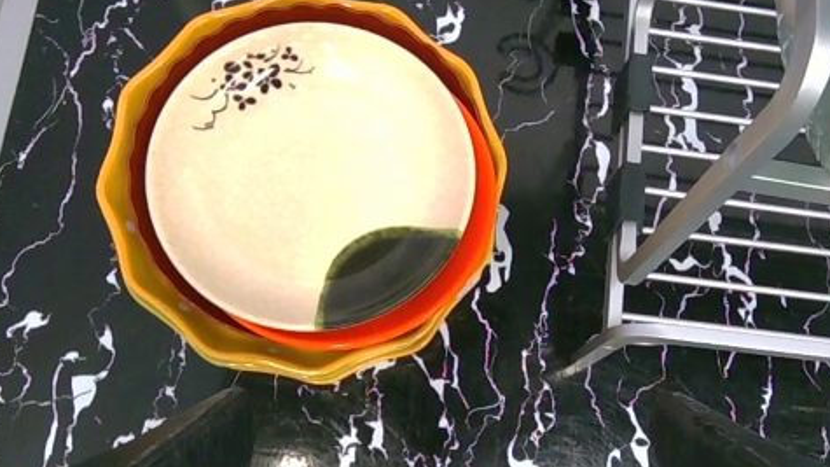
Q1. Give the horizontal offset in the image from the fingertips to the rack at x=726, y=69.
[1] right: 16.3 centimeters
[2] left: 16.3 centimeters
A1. 1

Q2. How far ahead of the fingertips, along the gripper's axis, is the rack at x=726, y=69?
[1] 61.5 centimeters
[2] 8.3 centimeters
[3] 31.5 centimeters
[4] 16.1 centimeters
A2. 3

